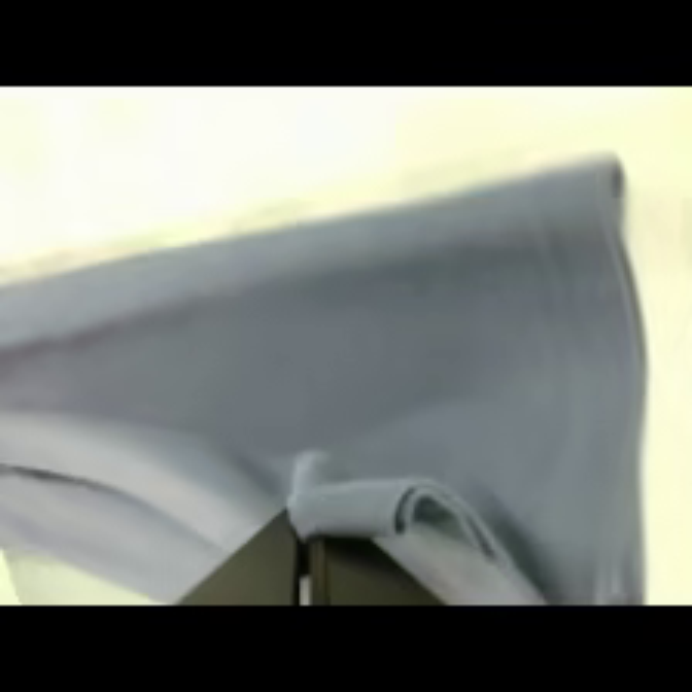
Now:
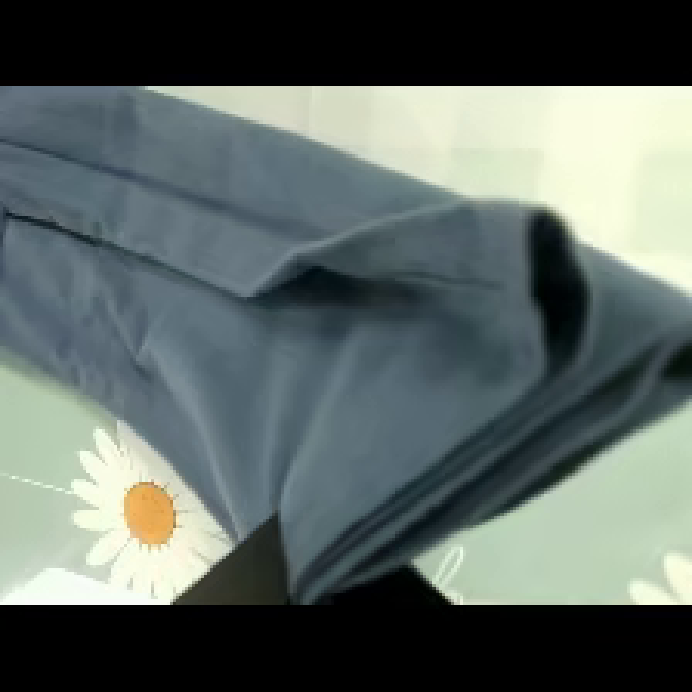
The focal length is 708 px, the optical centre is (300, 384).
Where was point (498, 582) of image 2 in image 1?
out of view
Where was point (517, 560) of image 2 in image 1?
out of view
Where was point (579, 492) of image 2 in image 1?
out of view
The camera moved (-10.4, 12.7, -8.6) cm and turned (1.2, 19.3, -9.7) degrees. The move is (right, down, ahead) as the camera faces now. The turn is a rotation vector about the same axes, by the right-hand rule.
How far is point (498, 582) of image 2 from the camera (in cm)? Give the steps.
Same point in image 1: out of view, so can't triangulate
Estimated depth ~ 35.4 cm
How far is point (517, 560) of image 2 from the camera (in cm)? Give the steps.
Same point in image 1: out of view, so can't triangulate
Estimated depth ~ 34.8 cm
